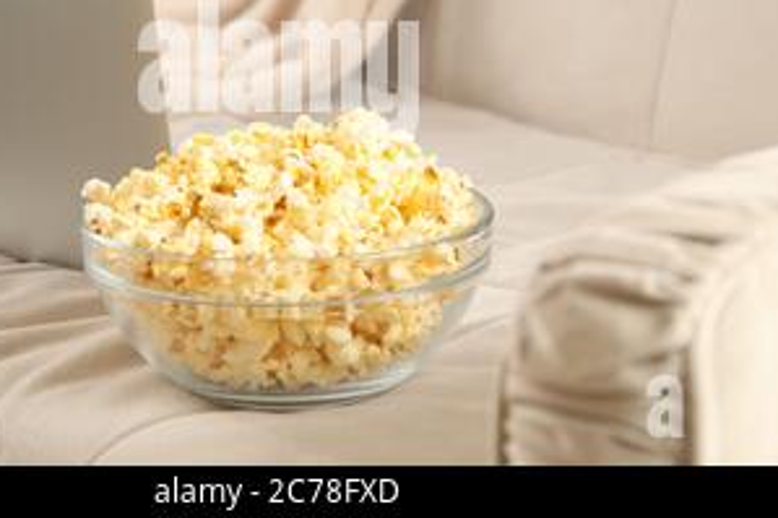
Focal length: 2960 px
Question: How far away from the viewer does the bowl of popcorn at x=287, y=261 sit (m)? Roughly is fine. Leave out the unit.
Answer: 1.6

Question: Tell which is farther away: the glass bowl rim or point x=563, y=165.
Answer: point x=563, y=165

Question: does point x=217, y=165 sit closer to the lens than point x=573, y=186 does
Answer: yep

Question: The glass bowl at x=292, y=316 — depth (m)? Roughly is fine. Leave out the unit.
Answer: 1.6

